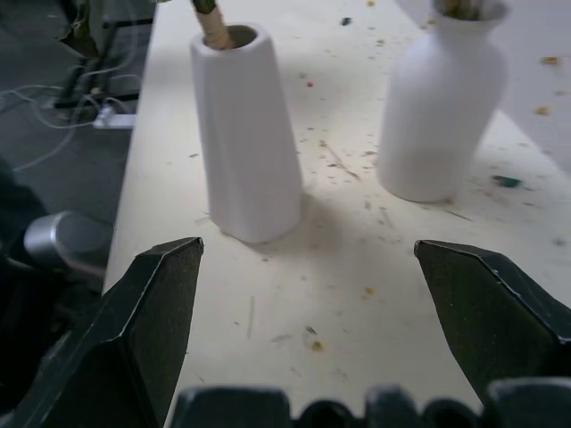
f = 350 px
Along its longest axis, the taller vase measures 134 mm.
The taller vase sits 191 mm from the camera.
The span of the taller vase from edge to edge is 54 mm.
